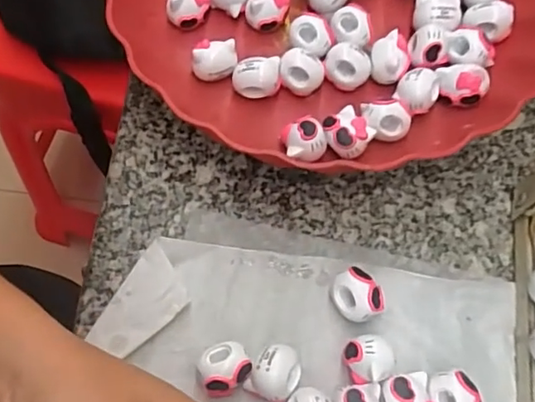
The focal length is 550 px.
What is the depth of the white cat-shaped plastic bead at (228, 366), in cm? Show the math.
Endpoints: (225, 341), (225, 396)
Physical span: about 2.6 cm
Span in pixels = 396 - 341 = 55 px
Depth = focal length * physical span / span in pixels = 550 * 2.6 / 55 = 26.0 cm
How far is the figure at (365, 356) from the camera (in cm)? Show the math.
Endpoints: (342, 359), (394, 359)
Physical span: about 2.4 cm
Span in pixels = 394 - 342 = 52 px
Depth = focal length * physical span / span in pixels = 550 * 2.4 / 52 = 25.4 cm
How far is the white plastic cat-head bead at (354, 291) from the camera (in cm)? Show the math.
Endpoints: (356, 266), (356, 323)
Physical span: about 2.7 cm
Span in pixels = 323 - 266 = 57 px
Depth = focal length * physical span / span in pixels = 550 * 2.7 / 57 = 26.1 cm
